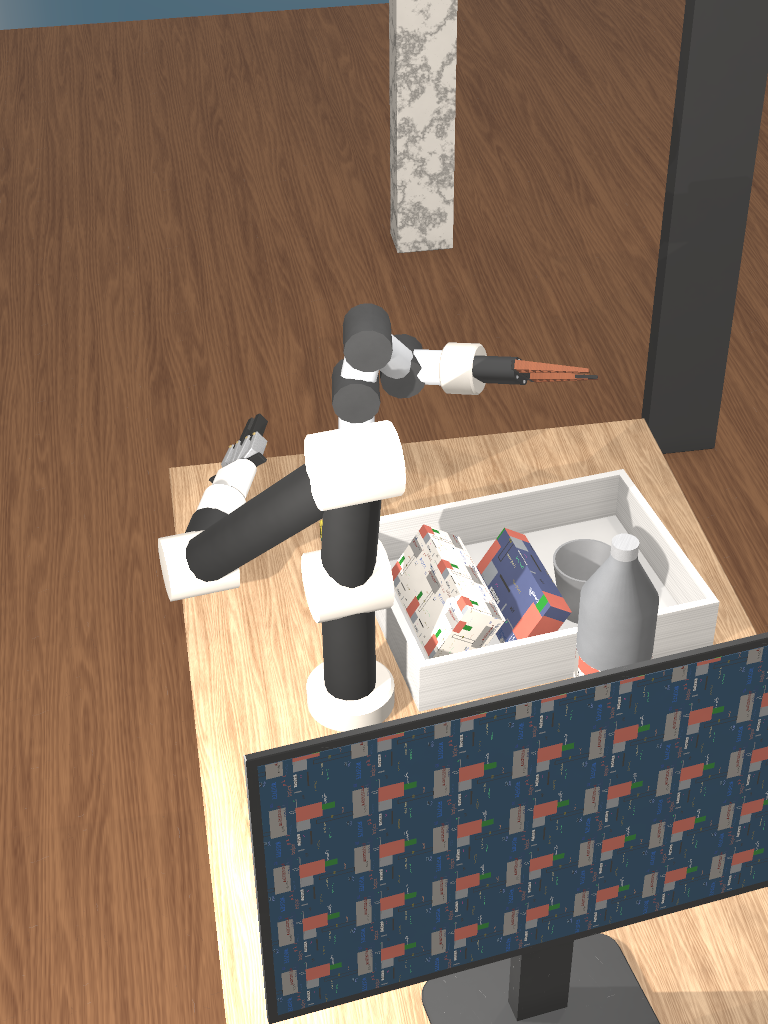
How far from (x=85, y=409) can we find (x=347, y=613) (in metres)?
2.249

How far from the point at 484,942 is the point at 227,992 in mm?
315

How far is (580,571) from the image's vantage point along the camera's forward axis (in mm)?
2147

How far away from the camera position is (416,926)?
147.1 cm

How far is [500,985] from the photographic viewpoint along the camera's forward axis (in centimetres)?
166.6

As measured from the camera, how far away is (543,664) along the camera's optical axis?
201.4 centimetres

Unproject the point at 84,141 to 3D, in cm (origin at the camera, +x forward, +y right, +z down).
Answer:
(520.2, -96.7, -119.6)

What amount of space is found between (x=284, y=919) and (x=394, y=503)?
1004 millimetres

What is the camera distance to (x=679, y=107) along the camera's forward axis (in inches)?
129.38

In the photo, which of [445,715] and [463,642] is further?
[463,642]

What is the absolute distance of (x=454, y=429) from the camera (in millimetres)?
3891

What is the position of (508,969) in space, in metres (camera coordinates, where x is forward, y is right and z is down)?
(1.682, 0.130, 0.477)

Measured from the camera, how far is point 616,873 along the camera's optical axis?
151.8 cm

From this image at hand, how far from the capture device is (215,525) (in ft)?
6.498

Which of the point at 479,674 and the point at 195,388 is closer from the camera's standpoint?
the point at 479,674

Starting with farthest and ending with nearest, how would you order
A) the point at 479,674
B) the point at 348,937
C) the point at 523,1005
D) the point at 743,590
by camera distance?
the point at 743,590, the point at 479,674, the point at 523,1005, the point at 348,937

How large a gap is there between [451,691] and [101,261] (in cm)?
287.9
